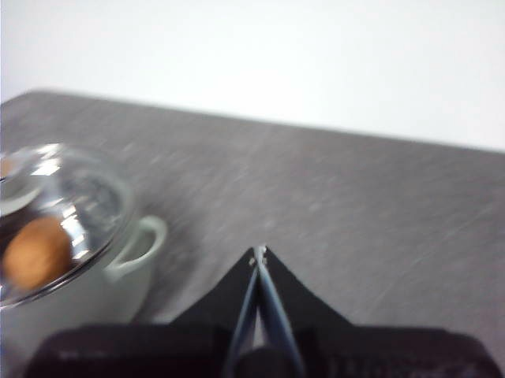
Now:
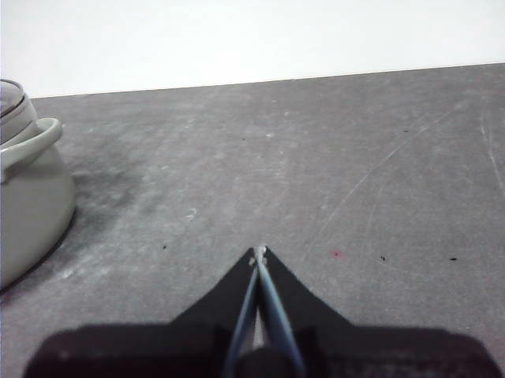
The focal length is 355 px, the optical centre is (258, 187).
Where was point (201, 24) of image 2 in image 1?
[264, 65]
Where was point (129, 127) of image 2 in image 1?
[190, 163]
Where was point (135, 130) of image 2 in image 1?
[195, 168]
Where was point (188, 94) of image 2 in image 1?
[241, 125]
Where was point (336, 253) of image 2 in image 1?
hidden
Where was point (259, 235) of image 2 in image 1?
hidden
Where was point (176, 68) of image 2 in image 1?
[233, 97]
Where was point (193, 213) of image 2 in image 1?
hidden
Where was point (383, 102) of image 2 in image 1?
[423, 182]
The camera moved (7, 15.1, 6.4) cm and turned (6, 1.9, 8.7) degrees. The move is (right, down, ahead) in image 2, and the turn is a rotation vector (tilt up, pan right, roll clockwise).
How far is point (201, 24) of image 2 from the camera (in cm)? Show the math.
Same point in image 1: (264, 65)
Lens distortion: small
Without the rotation = (264, 65) rotated by (-6, -1.9, -8.7) degrees = (237, 106)
Parallax in y = 106 − 24 = 82 px
Pixels from centre = 106 − 187 = -81 px
Depth = (focal length × move down − pixels from centre × move ahead) / parallax = (355 × 15.1 − (-81) × 6.4) / 82 = (5360.5 − (-518.4)) / 82 = 5878.9 / 82 = 71.7 cm
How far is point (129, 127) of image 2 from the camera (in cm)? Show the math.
Same point in image 1: (190, 163)
Lens distortion: small
Without the rotation = (190, 163) rotated by (-6, -1.9, -8.7) degrees = (178, 212)
Parallax in y = 212 − 127 = 85 px
Pixels from centre = 212 − 187 = 25 px
Depth = (focal length × move down − pixels from centre × move ahead) / parallax = (355 × 15.1 − 25 × 6.4) / 85 = (5360.5 − 160) / 85 = 5200.5 / 85 = 61.2 cm
